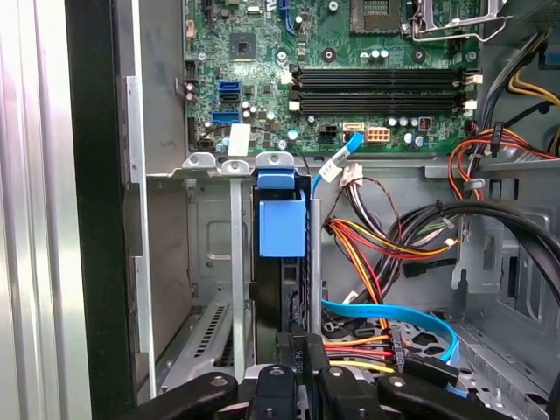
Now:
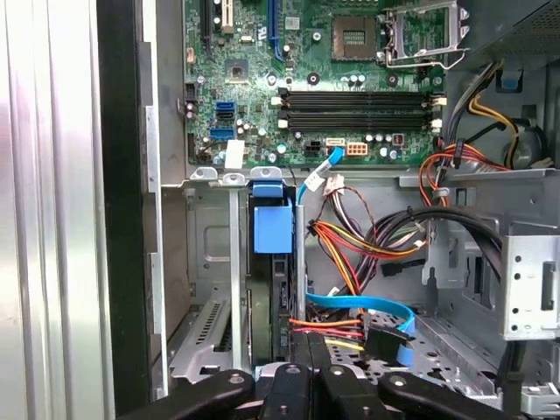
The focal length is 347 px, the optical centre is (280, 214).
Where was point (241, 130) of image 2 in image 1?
[247, 114]
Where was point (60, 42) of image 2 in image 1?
[48, 17]
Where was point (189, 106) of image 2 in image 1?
[189, 86]
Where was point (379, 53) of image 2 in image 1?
[404, 25]
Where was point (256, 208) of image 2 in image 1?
[262, 202]
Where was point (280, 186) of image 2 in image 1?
[291, 176]
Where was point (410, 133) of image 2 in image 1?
[439, 116]
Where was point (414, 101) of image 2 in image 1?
[444, 79]
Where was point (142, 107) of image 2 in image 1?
[121, 77]
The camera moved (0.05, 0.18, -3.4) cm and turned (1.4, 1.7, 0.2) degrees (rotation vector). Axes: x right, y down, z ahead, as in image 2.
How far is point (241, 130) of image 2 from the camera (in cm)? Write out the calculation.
Match in image 1: (247, 114)
Lens distortion: small
Corrected for the turn = (247, 114) rotated by (-1.4, -1.7, -0.2) degrees = (237, 123)
Shift in y = 123 - 130 = -7 px, too small to triangulate
Estimated depth ≈ 31.6 cm
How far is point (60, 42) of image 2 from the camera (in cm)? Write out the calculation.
Match in image 1: (48, 17)
Lens distortion: small
Corrected for the turn = (48, 17) rotated by (-1.4, -1.7, -0.2) degrees = (35, 25)
Shift in x = 35 - 60 = -25 px
Pixels from centre = 35 - 280 = -245 px
Depth = (focal length * move right - pixels from centre * move ahead) / shift = (347 * 0.05 - (-245) * (-3.4)) / (-25) = (17.35 - 833) / (-25) = -815.65 / (-25) = 32.6 cm
